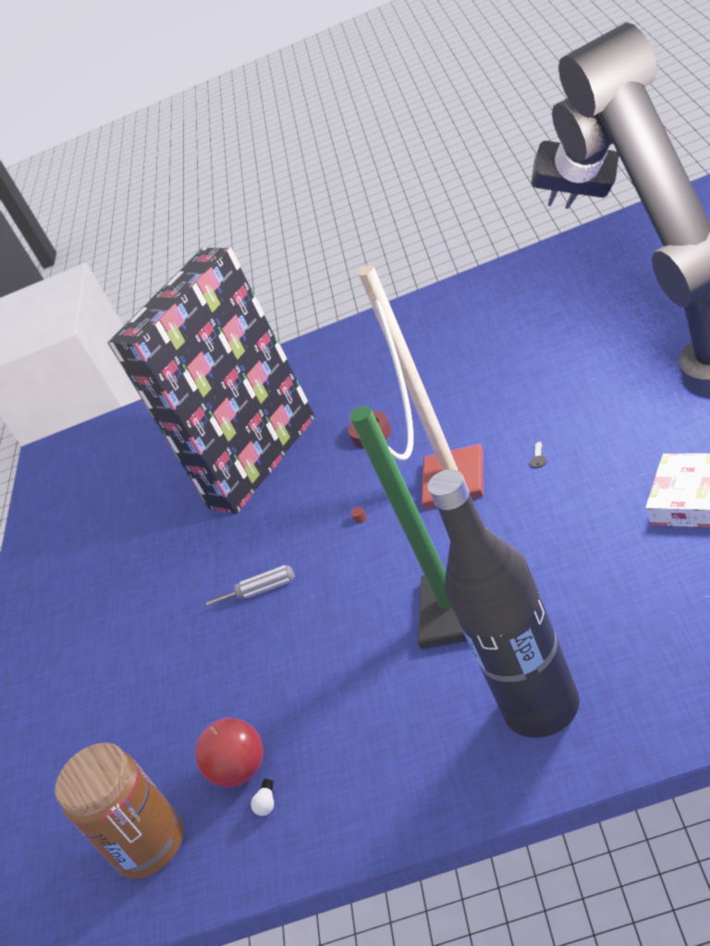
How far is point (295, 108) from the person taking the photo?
4614mm

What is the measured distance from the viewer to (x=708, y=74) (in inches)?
139.60

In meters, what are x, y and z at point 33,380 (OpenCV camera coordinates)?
(-0.612, -0.177, 2.201)

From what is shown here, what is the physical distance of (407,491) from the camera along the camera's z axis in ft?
3.749

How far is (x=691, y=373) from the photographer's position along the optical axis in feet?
4.433

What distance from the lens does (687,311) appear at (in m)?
1.315

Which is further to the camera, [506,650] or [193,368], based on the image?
[193,368]

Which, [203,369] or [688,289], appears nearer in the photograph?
[688,289]

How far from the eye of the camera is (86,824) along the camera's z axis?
1.075 m

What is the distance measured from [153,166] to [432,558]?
12.701 feet

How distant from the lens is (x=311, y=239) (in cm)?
369.5

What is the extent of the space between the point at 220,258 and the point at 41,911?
77.9 centimetres

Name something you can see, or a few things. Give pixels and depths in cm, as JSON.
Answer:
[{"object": "box", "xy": [214, 378], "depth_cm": 146.3}, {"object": "bottle", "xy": [503, 617], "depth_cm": 98.8}]

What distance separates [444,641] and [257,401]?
0.472 metres

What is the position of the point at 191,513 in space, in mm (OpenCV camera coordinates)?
(-221, 54, 1564)

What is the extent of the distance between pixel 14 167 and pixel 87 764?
4782 millimetres

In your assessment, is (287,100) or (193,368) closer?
(193,368)

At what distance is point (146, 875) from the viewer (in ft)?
3.705
